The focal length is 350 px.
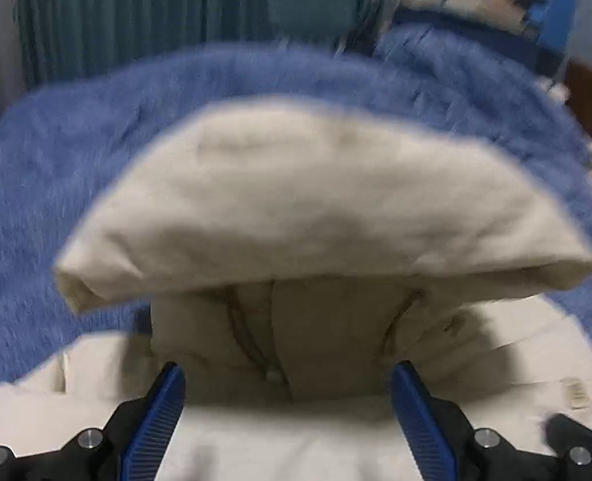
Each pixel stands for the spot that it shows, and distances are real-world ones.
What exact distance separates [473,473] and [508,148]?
718 millimetres

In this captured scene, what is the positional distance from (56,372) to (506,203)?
0.301 metres

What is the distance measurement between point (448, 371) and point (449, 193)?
0.164 meters

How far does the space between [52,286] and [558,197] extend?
0.745 m

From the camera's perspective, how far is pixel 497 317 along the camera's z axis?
270 millimetres

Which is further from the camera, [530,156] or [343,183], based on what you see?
[530,156]

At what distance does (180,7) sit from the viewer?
1680 mm

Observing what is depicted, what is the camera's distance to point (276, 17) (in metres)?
1.082

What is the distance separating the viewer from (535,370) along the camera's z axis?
8.35 inches

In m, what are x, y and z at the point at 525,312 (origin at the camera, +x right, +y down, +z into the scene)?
(0.217, 0.061, 0.278)

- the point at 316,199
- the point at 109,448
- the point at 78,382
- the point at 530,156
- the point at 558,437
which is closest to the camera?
the point at 109,448

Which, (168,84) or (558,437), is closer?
(558,437)

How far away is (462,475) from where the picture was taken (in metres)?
0.060

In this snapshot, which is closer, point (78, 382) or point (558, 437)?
point (558, 437)

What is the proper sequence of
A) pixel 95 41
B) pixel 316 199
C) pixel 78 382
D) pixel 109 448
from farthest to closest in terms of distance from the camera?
pixel 95 41 > pixel 78 382 > pixel 316 199 > pixel 109 448

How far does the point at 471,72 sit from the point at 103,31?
2021 millimetres

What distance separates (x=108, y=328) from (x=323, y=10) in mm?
1330

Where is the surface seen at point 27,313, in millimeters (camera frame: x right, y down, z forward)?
(-255, 62, 259)

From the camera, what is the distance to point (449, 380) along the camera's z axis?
0.214m

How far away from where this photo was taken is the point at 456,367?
22.2 cm

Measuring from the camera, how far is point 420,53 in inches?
29.28

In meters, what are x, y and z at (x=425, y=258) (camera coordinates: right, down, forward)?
(0.044, 0.005, 0.113)

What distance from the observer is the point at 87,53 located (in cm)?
167.9
